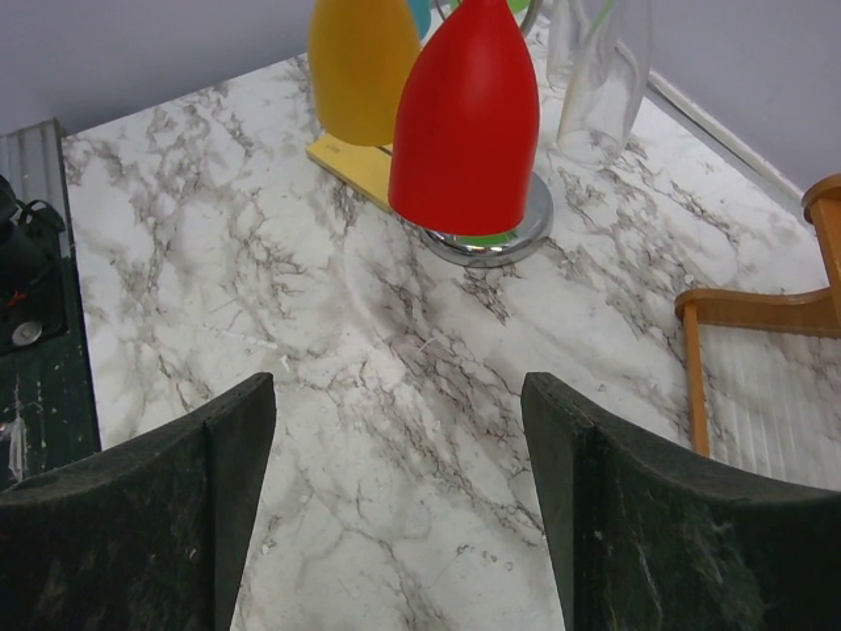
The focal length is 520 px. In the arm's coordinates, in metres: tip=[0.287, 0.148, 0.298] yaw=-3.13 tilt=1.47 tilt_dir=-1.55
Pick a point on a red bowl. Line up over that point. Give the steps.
Red bowl: pixel (467, 118)
Going straight down, the gripper lands at: (438, 552)
Offset right in the picture ≈ 0.029 m
Offset up in the picture ≈ 0.149 m
Picture right, in the arm's axes = (cos(yaw), sin(yaw)) = (cos(-3.13), sin(-3.13)) = (-1.000, -0.012)
Picture up, in the arm's axes = (-sin(yaw), cos(yaw)) = (0.012, -1.000)
Move = offset right · picture right + offset up · picture up = 0.029 · (-1.000, -0.012) + 0.149 · (0.012, -1.000) = (-0.027, -0.149) m
Target = tip + move = (0.287, 0.148) + (-0.027, -0.149) = (0.260, -0.001) m
Length of the move = √((-0.027)² + (-0.149)²) = 0.151 m
Lined up before moving (within 0.02 m)? 0.151 ≥ 0.02, so no
